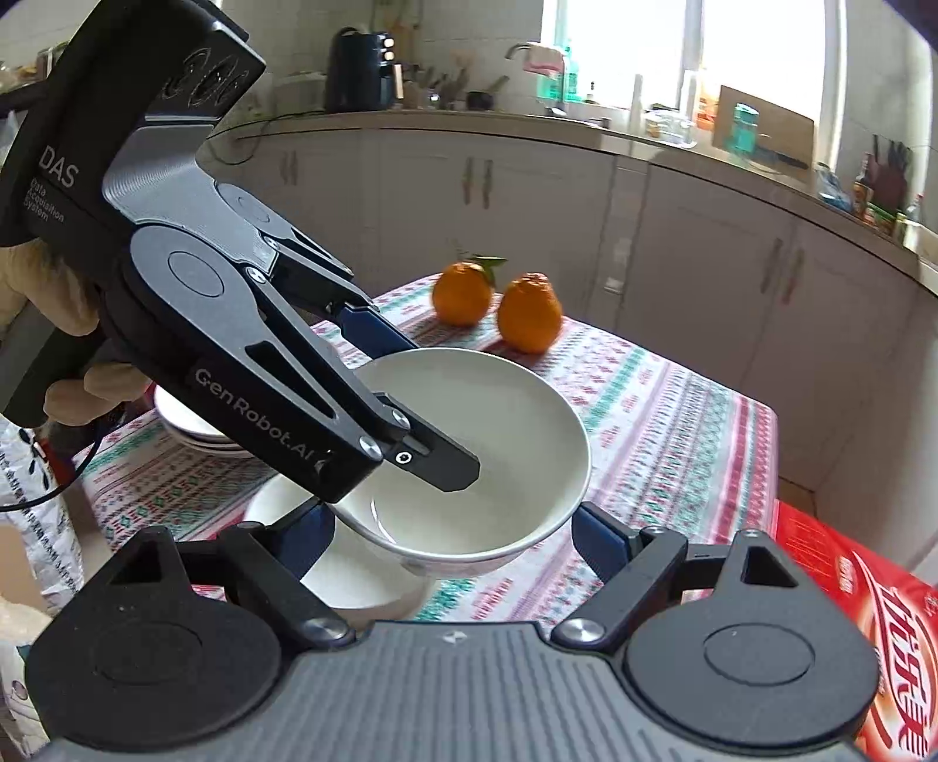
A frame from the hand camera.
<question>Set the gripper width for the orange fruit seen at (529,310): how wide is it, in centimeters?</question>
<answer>7.5 centimetres</answer>
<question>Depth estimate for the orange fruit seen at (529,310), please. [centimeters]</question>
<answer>47.6 centimetres</answer>
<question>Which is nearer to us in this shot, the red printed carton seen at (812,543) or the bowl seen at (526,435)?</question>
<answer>the bowl</answer>
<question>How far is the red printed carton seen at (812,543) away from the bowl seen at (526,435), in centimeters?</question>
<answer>36.2 centimetres</answer>
